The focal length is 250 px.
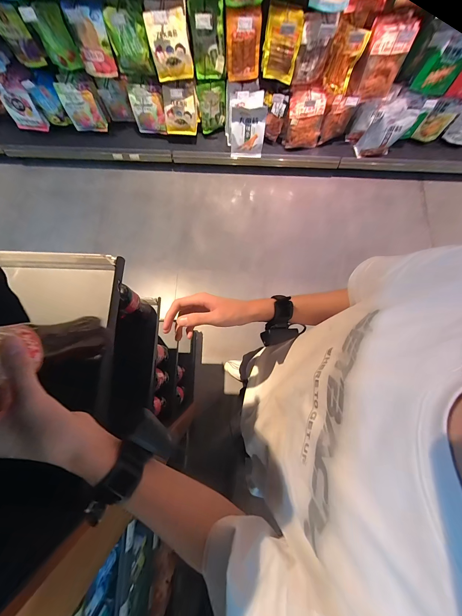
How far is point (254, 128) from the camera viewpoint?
1606 millimetres

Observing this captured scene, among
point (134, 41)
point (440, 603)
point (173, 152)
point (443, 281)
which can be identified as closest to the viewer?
point (440, 603)

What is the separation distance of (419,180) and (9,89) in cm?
277.4

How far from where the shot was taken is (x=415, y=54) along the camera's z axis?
1.245m

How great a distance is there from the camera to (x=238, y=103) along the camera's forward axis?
151.6 centimetres

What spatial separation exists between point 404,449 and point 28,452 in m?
0.331

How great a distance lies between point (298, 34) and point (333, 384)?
162.7cm

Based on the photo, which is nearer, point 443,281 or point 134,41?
point 443,281

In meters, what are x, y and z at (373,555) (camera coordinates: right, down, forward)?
(0.099, 0.172, 0.176)

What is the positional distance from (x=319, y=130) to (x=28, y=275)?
1.927 metres

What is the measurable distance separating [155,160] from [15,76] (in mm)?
828

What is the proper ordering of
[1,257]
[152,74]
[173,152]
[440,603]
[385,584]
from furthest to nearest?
[173,152]
[152,74]
[1,257]
[385,584]
[440,603]

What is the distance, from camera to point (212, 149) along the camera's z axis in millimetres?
1742

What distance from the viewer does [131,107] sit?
1606 mm

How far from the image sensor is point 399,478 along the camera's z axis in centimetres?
17.9

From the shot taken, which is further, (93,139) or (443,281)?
(93,139)

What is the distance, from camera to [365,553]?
181 millimetres

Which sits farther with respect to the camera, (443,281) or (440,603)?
(443,281)

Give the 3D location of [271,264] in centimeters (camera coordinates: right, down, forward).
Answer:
(32.0, -34.0, 197.8)

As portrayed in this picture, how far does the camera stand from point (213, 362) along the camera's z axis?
162.9cm

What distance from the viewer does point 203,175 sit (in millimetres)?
1905

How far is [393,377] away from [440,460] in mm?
67

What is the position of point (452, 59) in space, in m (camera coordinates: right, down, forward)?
(1.083, -1.214, 1.231)
